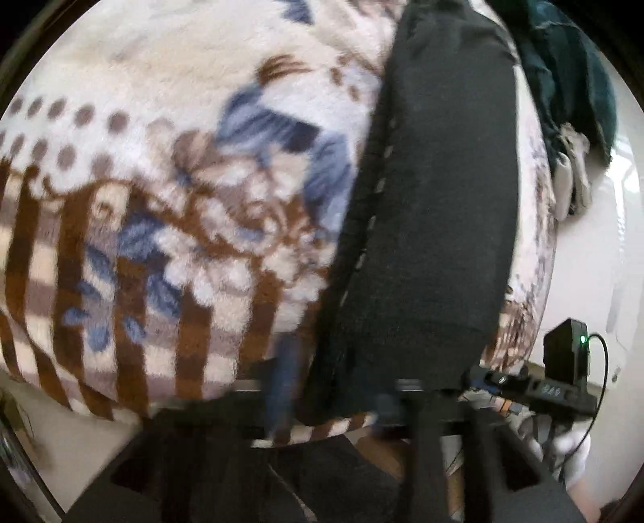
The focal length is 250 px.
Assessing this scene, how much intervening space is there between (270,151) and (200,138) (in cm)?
3.6

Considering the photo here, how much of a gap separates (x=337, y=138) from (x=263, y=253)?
78mm

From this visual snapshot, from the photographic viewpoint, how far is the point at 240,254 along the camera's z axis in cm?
11.5

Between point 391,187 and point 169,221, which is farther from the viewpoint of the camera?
point 391,187

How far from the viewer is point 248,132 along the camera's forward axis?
0.337 ft

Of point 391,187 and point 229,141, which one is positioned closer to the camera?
point 229,141

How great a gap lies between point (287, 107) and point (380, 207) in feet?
0.269

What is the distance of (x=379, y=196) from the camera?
148 mm

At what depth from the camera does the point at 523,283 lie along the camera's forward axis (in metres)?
0.339

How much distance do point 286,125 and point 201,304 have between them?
0.330 ft

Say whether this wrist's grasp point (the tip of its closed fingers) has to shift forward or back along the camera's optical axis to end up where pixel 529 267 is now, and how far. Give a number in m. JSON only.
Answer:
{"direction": "forward", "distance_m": 0.220}

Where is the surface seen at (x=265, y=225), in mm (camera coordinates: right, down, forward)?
(-30, -24, 118)

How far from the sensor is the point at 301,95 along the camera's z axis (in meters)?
0.111

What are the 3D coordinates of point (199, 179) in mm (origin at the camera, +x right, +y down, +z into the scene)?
(-58, -43, 97)

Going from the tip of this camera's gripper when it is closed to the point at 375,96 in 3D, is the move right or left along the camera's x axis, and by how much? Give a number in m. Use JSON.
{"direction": "right", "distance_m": 0.034}

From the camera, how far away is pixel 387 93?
0.150 m

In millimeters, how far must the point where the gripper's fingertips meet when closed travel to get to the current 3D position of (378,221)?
77

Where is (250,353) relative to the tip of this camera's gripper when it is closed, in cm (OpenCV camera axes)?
(-4.2, 1.0, -0.2)

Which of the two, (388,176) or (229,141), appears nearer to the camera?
(229,141)

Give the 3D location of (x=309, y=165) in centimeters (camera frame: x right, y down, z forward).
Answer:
(-0.9, -5.7, 12.3)

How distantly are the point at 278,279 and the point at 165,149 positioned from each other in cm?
8.8

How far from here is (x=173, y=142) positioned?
85 millimetres

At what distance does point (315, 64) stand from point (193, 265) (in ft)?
0.437

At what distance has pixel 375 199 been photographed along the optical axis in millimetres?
148

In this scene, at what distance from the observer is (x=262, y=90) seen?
0.326 ft
